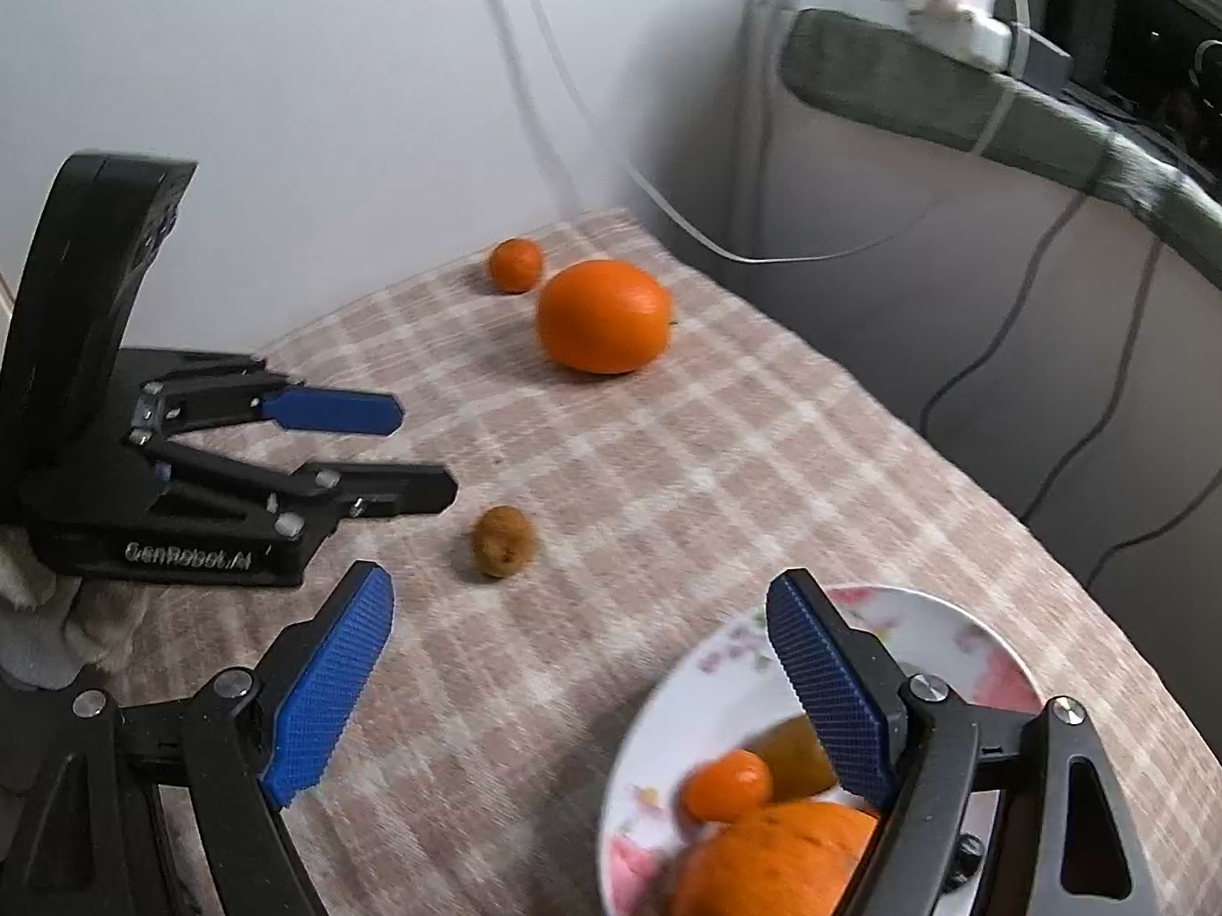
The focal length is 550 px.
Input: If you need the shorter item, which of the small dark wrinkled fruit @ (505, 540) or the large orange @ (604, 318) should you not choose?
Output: the large orange
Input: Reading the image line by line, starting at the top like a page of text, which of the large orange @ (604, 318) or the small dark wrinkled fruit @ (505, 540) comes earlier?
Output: the large orange
